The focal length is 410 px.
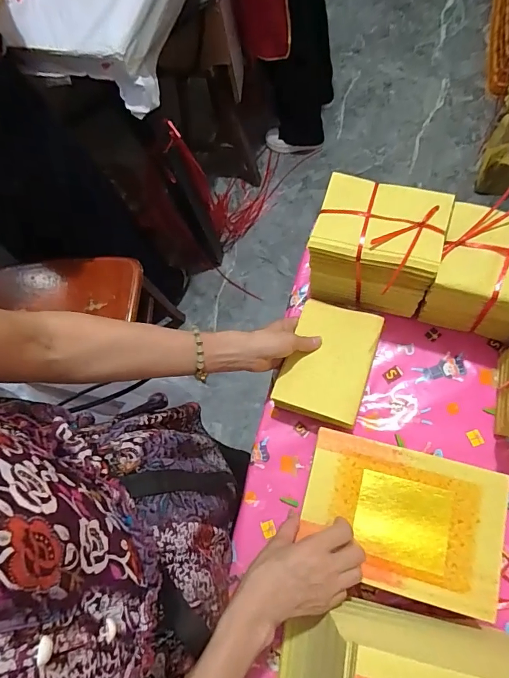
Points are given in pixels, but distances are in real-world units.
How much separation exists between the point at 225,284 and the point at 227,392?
1.317 feet

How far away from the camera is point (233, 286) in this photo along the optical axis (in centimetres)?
151.8

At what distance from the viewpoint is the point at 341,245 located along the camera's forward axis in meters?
0.51

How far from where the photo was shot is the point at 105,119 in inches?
44.31

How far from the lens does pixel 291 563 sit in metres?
0.40

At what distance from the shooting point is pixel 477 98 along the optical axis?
1.55 metres

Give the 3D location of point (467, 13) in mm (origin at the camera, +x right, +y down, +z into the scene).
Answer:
(865, -1309, 1627)

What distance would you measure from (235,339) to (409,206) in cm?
27.5

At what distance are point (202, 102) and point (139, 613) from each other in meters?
1.42

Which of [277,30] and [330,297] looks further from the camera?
[277,30]

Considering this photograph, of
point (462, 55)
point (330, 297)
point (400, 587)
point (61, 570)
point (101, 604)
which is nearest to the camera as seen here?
point (61, 570)

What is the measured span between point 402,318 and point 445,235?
14.9 centimetres

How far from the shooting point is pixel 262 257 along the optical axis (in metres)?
1.52

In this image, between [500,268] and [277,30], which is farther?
[277,30]

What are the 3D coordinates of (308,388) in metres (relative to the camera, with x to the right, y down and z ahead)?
(0.076, 0.069, 0.559)

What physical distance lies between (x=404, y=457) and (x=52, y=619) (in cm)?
39.2

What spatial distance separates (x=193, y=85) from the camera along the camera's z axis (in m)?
1.28

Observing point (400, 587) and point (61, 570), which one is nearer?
point (61, 570)

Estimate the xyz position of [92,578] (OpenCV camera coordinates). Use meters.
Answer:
(-0.098, 0.146, 0.253)

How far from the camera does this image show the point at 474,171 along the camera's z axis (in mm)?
1461

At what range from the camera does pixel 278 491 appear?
1.873 feet

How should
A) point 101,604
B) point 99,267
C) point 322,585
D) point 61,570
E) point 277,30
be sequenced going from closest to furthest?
point 61,570
point 101,604
point 322,585
point 99,267
point 277,30

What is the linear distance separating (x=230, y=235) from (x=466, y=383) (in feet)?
3.80
